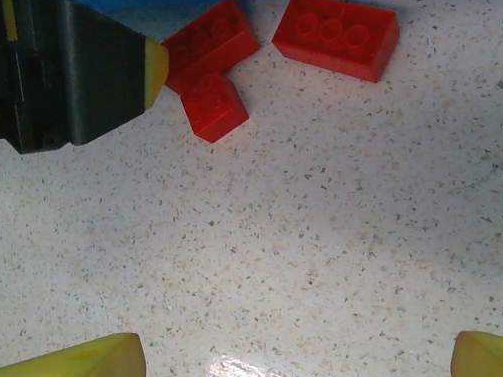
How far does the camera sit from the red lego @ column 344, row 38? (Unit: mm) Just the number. 209
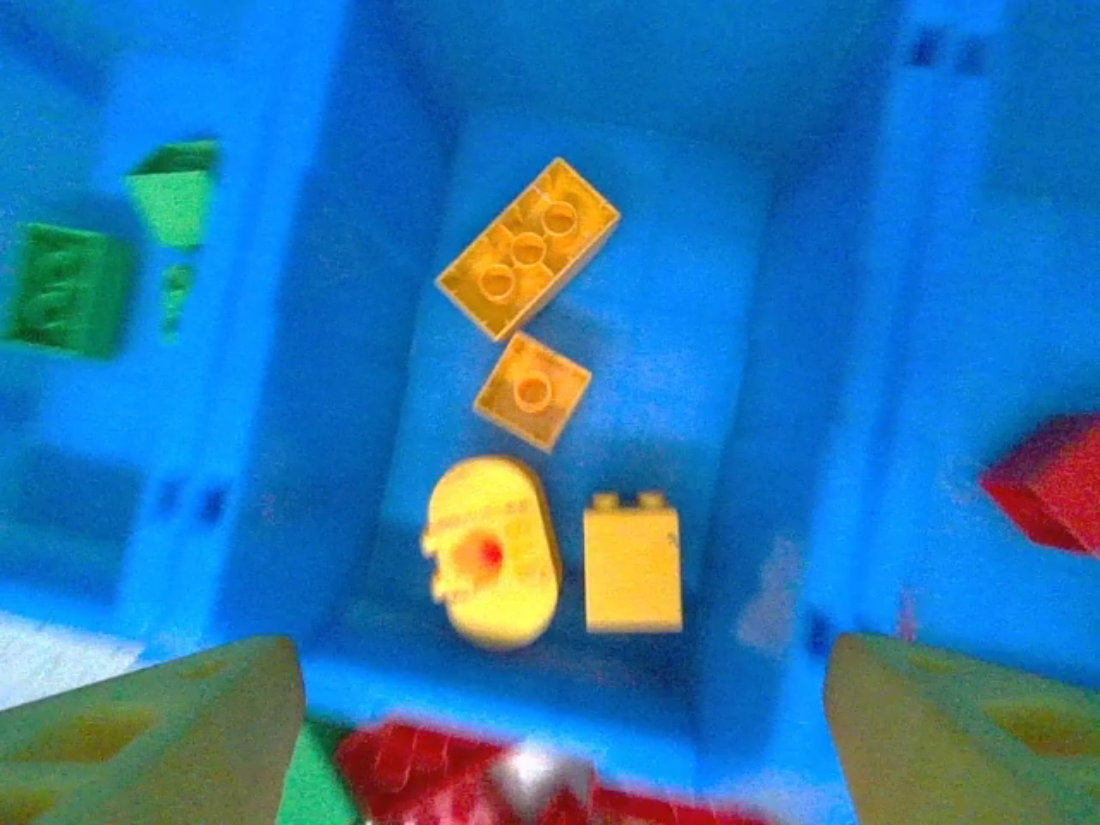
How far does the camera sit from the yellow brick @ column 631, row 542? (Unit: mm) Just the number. 224
